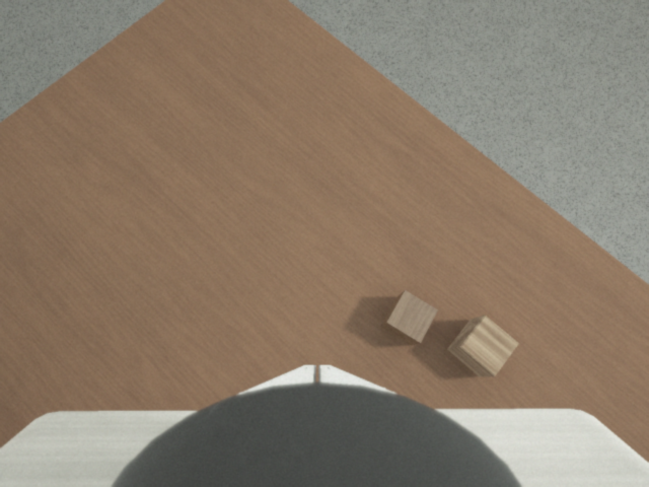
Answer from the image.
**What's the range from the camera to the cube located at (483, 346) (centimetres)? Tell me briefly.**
Depth: 37.5 cm.

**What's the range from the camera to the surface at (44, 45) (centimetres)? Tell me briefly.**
Depth: 130.6 cm.

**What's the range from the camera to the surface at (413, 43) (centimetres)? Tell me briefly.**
Depth: 137.6 cm.

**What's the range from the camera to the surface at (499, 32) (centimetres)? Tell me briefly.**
Depth: 140.4 cm.

